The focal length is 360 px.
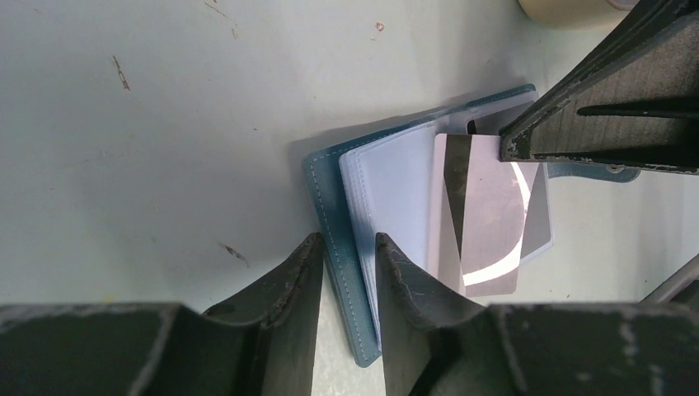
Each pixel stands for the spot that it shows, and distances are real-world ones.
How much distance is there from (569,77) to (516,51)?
61 mm

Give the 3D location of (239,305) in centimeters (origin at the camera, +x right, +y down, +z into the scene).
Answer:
(-2.4, 2.3, 7.6)

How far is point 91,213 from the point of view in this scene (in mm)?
113

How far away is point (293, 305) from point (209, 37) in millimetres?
101

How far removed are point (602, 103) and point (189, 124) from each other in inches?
6.51

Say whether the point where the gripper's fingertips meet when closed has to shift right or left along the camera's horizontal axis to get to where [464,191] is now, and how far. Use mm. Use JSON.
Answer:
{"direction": "right", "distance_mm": 58}

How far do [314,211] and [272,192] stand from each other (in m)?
0.020

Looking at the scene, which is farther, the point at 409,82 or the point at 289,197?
the point at 409,82

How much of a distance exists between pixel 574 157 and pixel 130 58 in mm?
181

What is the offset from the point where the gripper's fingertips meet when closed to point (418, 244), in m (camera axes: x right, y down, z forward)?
(0.034, 0.004, 0.024)

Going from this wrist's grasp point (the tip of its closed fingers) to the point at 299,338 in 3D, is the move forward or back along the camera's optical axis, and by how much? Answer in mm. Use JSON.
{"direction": "back", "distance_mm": 68}

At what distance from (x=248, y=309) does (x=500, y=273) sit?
0.166 m

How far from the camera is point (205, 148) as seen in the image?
12.8cm

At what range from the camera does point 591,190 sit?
0.869ft

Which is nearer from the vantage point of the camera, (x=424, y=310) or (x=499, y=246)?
(x=424, y=310)

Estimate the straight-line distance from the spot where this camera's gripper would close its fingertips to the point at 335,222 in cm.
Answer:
0.9

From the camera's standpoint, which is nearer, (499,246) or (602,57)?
(602,57)

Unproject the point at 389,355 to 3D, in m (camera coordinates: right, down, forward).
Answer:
(0.010, 0.040, 0.089)

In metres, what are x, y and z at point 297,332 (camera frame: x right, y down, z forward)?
(-0.012, 0.030, 0.079)

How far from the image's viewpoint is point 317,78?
14.7 centimetres

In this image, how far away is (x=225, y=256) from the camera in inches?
5.32

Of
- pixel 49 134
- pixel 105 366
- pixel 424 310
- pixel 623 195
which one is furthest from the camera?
pixel 623 195

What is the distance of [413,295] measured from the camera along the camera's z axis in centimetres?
8.2

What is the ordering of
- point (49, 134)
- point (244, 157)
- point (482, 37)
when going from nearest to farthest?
1. point (49, 134)
2. point (244, 157)
3. point (482, 37)

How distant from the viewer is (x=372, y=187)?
0.506 feet

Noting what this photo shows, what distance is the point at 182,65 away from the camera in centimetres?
12.2

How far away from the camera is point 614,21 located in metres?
0.188
